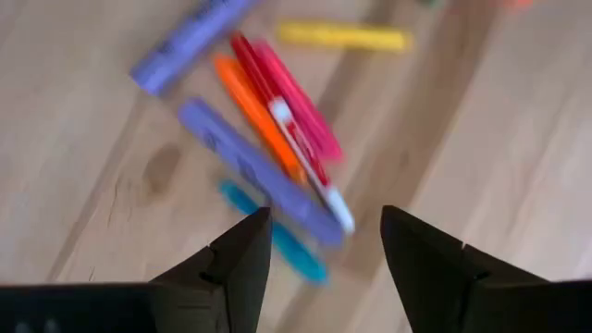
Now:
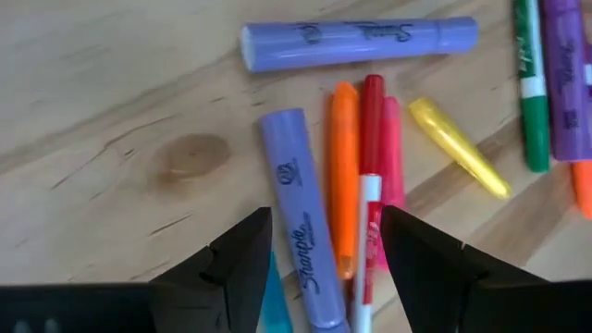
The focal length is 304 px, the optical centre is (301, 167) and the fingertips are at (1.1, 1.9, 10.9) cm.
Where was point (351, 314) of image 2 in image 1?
[325, 202]
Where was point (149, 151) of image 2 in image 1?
[138, 177]
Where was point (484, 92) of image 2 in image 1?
out of view
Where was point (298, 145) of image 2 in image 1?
[206, 118]
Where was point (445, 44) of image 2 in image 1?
out of view
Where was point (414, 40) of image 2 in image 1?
out of view
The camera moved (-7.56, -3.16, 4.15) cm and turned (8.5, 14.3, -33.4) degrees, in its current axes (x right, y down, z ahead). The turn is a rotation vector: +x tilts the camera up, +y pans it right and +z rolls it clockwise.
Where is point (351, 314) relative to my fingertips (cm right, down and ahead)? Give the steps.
Same point in image 1: (325, 202)
Lens distortion: small
With the camera's turn undone = (325, 202) rotated by (-8.5, -14.3, 33.4) degrees = (214, 233)
Parallax in x = 214 - 351 = -137 px
Pixels from centre = 214 - 301 = -87 px
Depth = (focal length * move right - pixels from centre * move ahead) / parallax = (304 * (-7.56) - (-87) * 4.15) / (-137) = (-2298.24 - (-361.05)) / (-137) = -1937.19 / (-137) = 14.1 cm
Right of the camera = (x - centre x) * depth / focal length = (351 - 301) * 14.1 / 304 = 2.3 cm
Down from the camera = (y - centre y) * depth / focal length = (314 - 167) * 14.1 / 304 = 6.8 cm
From the fingertips = (right, down, depth) - fingertips = (2.3, 6.8, 14.1) - (1.1, 1.9, 10.9) = (1.2, 4.9, 3.2) cm
Is that point where the fingertips would close? no
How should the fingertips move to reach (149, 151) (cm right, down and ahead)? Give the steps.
Same point in image 1: (138, 177)
Lens distortion: small
With the camera's turn undone = (138, 177) rotated by (-8.5, -14.3, 33.4) degrees = (42, 94)
Parallax in x = 42 - 149 = -107 px
Pixels from centre = 42 - 301 = -259 px
Depth = (focal length * move right - pixels from centre * move ahead) / parallax = (304 * (-7.56) - (-259) * 4.15) / (-107) = (-2298.24 - (-1074.85)) / (-107) = -1223.39 / (-107) = 11.4 cm
Right of the camera = (x - centre x) * depth / focal length = (149 - 301) * 11.4 / 304 = -5.7 cm
Down from the camera = (y - centre y) * depth / focal length = (151 - 167) * 11.4 / 304 = -0.6 cm
From the fingertips = (right, down, depth) - fingertips = (-5.7, -0.6, 11.4) - (1.1, 1.9, 10.9) = (-6.8, -2.5, 0.5) cm
Is that point where the fingertips would close? no
